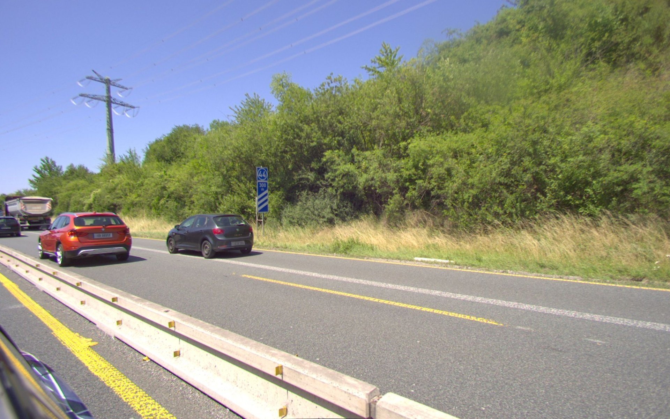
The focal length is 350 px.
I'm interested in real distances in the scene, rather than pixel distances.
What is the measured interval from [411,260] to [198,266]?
618cm

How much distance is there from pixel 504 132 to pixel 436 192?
319cm

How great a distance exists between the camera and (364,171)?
15499 millimetres

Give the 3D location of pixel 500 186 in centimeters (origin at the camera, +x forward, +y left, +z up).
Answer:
(1209, -592, 72)

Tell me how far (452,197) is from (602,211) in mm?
4040

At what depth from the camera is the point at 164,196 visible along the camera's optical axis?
26.6 m

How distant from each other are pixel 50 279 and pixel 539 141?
13.2m

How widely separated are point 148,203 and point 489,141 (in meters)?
31.3

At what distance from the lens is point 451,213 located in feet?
36.8

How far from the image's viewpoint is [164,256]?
12.4 meters

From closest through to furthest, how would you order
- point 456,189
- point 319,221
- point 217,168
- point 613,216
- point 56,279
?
point 56,279, point 613,216, point 456,189, point 319,221, point 217,168

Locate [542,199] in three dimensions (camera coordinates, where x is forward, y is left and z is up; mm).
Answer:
(11610, -7108, 282)

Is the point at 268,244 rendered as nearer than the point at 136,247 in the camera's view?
No

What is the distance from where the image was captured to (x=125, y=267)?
32.3 feet

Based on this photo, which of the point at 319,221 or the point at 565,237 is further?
the point at 319,221

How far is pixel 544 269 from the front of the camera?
8271mm

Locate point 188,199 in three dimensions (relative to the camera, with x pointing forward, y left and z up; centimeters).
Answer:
(2724, 1104, 67)

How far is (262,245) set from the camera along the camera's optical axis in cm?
990

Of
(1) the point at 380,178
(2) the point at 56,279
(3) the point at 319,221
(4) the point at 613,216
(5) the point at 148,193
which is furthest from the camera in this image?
(5) the point at 148,193

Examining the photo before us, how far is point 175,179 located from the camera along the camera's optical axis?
2916 cm

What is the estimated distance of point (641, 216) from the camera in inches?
367

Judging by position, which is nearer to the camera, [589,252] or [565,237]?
[589,252]

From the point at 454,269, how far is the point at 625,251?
13.9 ft
